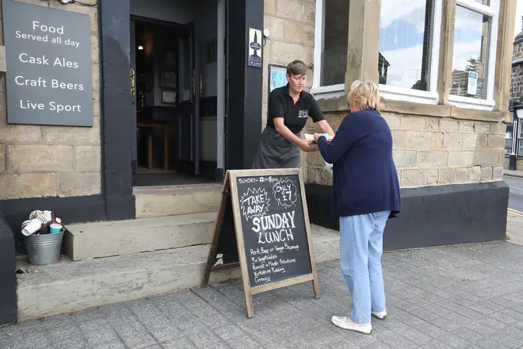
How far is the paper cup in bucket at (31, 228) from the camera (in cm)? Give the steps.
Endpoints: (21, 233), (40, 220)
Real span: about 18.4 cm
Span in pixels = sqrt((40 - 21)^2 + (233 - 220)^2) = 23 px
Focal length: about 400 px
Distance from the camera = focal length * real span / span in pixels = 400 * 18.4 / 23 = 320.0 cm
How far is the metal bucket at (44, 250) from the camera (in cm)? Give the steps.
Endpoints: (24, 242), (62, 242)
Real span: about 30.7 cm
Span in pixels = 62 - 24 = 38 px
Distance from the camera = focal length * real span / span in pixels = 400 * 30.7 / 38 = 323.2 cm
